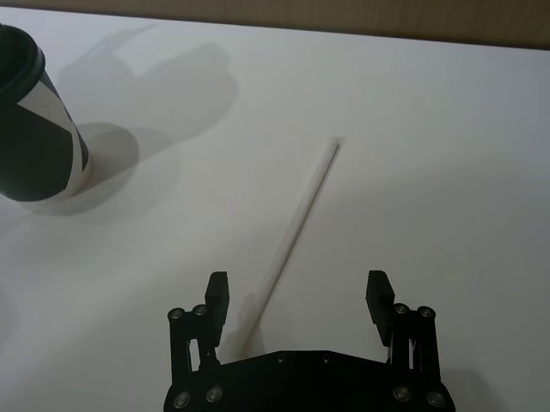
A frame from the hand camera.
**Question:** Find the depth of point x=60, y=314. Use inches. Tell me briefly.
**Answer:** The camera sees point x=60, y=314 at a depth of 7.9 inches.

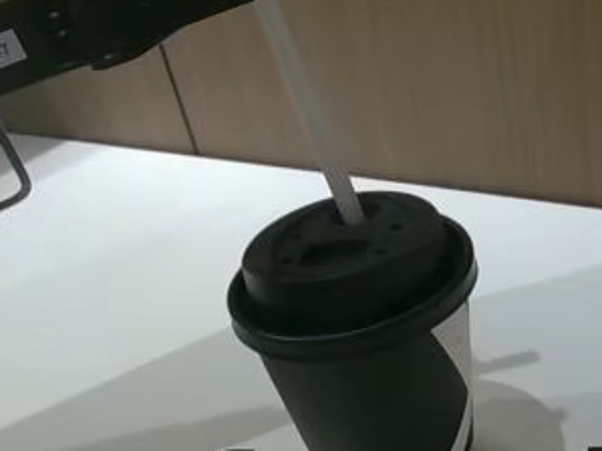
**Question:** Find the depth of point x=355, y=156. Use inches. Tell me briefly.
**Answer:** The camera sees point x=355, y=156 at a depth of 23.4 inches.

